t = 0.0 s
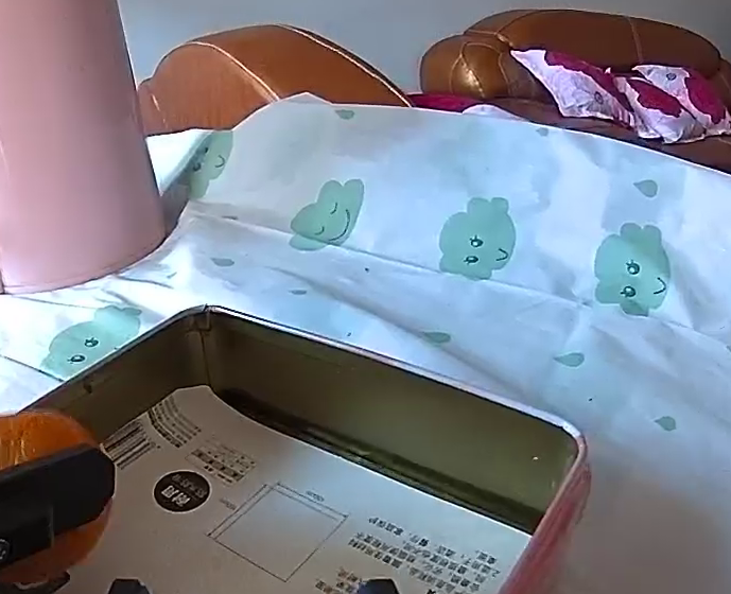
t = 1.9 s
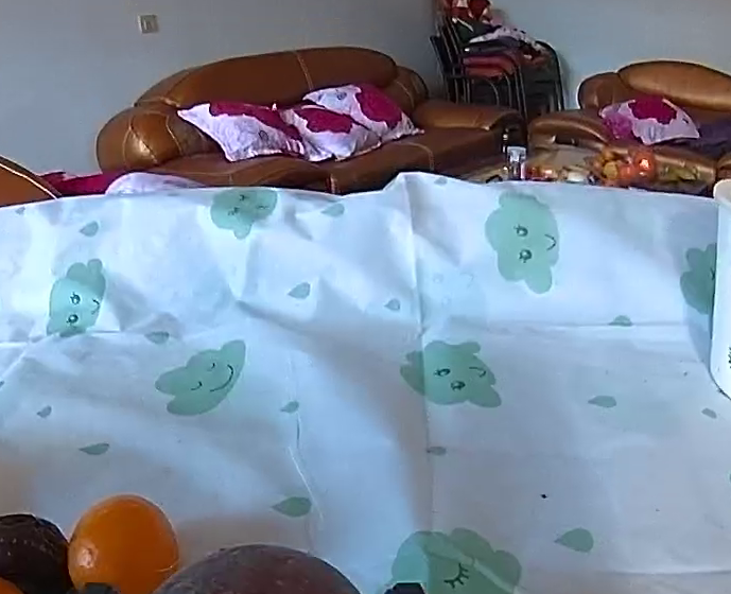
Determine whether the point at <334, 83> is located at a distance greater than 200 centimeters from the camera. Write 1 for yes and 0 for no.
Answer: 1
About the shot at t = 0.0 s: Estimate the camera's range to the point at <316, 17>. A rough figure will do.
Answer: 242 centimeters
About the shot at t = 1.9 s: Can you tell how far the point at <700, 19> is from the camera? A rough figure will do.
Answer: 340 centimeters
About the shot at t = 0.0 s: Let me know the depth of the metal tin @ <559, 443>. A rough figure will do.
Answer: 17 centimeters
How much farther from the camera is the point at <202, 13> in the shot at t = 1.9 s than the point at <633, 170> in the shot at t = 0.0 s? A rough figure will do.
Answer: 261 centimeters
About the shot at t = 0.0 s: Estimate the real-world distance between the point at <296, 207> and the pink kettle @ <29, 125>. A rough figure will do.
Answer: 18 centimeters
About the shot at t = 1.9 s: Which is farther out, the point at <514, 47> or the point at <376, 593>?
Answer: the point at <514, 47>
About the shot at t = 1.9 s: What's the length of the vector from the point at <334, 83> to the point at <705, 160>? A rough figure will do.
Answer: 188 centimeters
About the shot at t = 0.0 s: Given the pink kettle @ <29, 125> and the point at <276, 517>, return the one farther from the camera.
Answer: the pink kettle @ <29, 125>
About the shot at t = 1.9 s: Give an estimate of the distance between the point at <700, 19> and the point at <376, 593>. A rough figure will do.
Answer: 428 centimeters
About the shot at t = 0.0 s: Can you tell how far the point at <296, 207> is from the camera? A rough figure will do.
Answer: 42 centimeters
